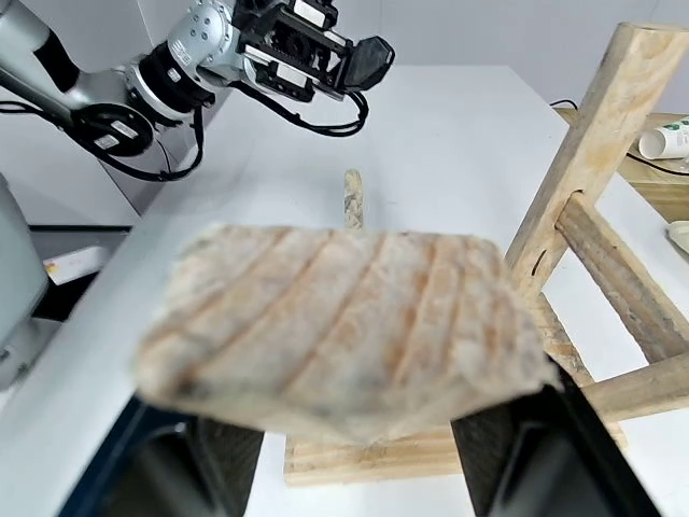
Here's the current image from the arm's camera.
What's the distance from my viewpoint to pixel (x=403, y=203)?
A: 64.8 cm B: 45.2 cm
B
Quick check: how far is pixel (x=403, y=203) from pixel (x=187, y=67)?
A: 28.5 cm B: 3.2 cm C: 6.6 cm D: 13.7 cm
A
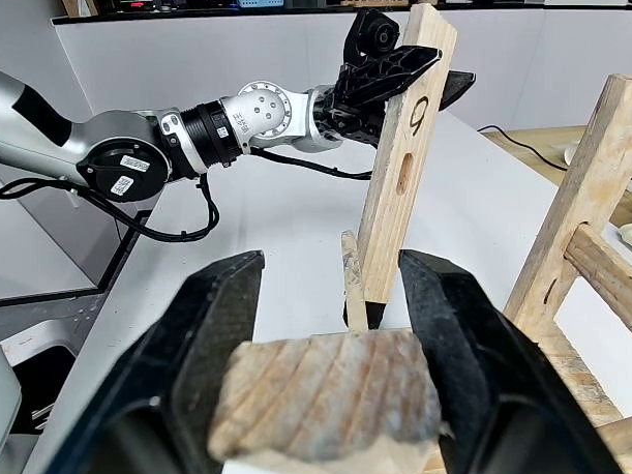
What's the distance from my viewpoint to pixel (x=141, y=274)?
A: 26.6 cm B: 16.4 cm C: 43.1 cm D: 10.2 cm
C
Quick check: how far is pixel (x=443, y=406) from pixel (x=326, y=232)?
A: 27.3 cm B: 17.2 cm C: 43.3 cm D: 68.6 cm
C
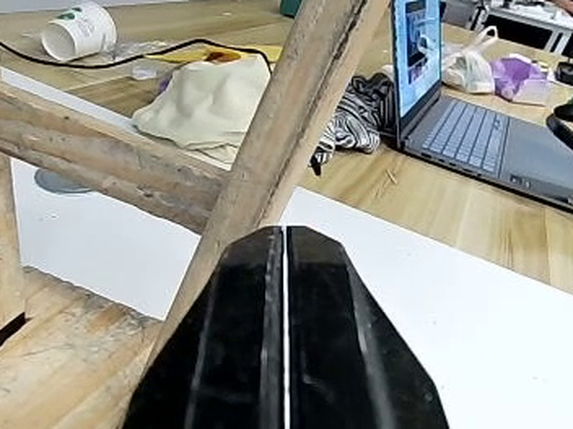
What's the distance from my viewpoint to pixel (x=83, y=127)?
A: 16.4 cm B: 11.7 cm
A
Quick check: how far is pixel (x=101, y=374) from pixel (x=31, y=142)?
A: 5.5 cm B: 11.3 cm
B
